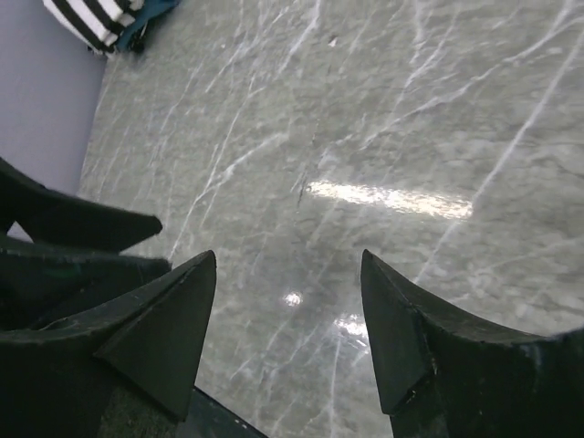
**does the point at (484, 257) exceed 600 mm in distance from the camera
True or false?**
false

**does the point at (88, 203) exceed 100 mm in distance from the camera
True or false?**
true

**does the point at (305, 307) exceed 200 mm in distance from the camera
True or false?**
true

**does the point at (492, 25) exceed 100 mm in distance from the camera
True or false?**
true

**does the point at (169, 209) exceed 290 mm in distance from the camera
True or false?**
true

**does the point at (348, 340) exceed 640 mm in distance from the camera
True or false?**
false

